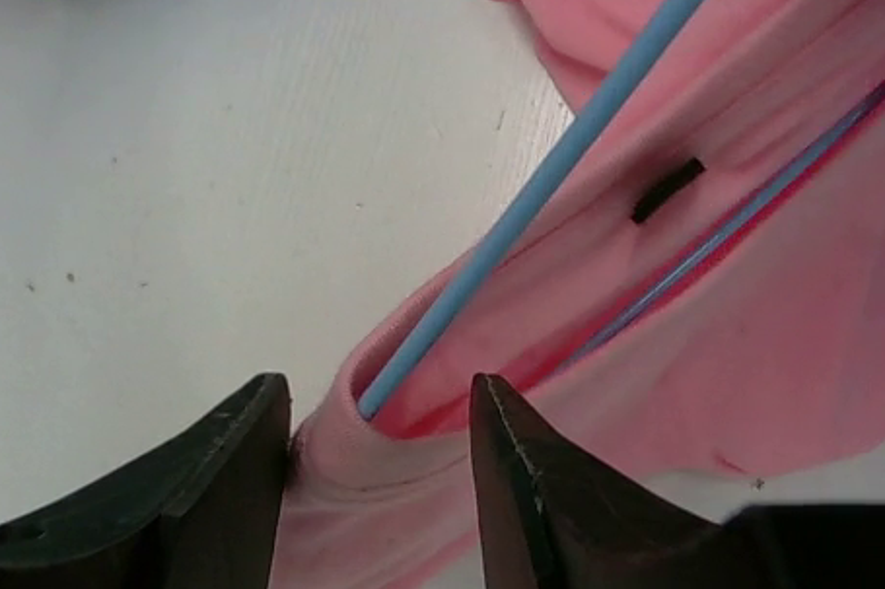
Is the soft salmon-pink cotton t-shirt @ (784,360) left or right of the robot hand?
right
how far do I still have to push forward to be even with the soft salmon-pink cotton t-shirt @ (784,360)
95 mm
